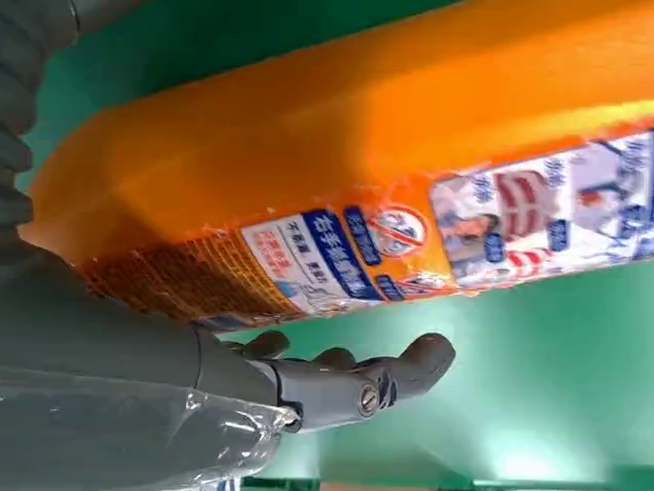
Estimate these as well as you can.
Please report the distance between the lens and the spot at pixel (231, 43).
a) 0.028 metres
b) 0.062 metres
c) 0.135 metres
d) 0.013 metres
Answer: c)
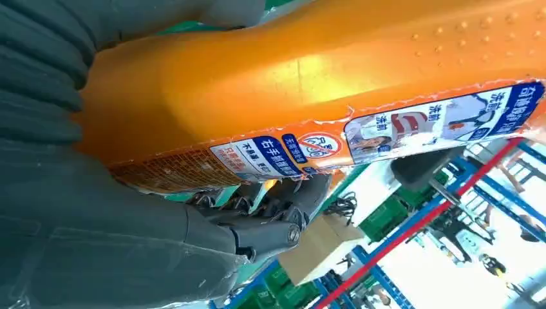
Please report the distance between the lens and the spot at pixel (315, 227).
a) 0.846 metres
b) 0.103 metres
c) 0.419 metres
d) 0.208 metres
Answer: a)
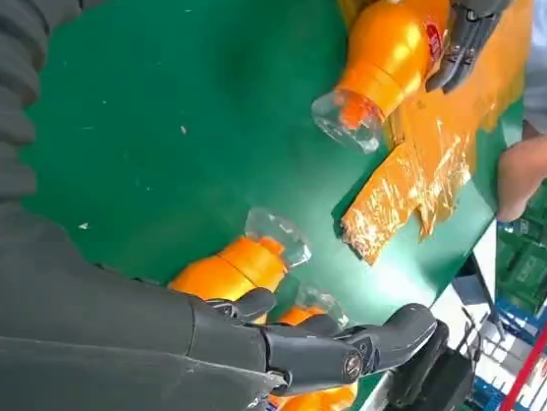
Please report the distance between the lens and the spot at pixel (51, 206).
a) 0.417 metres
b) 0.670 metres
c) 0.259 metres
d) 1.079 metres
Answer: c)
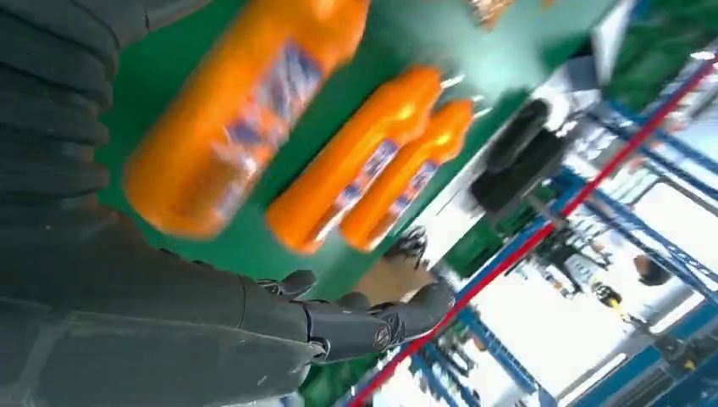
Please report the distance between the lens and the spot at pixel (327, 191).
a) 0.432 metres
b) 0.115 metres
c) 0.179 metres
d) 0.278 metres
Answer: a)
